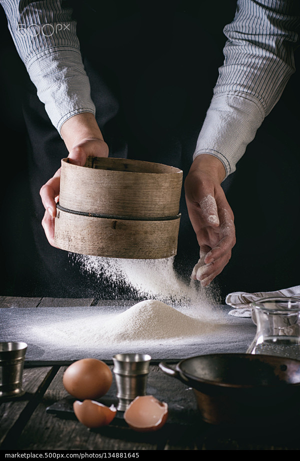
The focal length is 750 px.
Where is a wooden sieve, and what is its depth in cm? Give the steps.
Position in the image: (118, 209)
Opposite edges: (57, 207), (178, 210)
Apparent size = √((178 − 57)² + (210 − 207)²) = 121 px
True size ≈ 17.2 cm
Depth = focal length × true size / apparent size = 750 × 17.2 / 121 = 106.6 cm
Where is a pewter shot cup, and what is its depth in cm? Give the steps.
Position in the image: (130, 377)
Opposite edges: (124, 411), (134, 353)
Apparent size = √((134 − 124)² + (411 − 353)²) = 59 px
True size ≈ 6.8 cm
Depth = focal length × true size / apparent size = 750 × 6.8 / 59 = 86.4 cm
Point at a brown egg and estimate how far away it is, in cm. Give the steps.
Position in the image: (87, 379)
Opposite edges: (62, 382), (112, 376)
Apparent size = √((112 − 62)² + (382 − 376)²) = 50 px
True size ≈ 5.8 cm
Depth = focal length × true size / apparent size = 750 × 5.8 / 50 = 87.0 cm
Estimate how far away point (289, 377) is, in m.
0.84
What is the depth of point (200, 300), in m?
1.54
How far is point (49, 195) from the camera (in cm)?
129.6
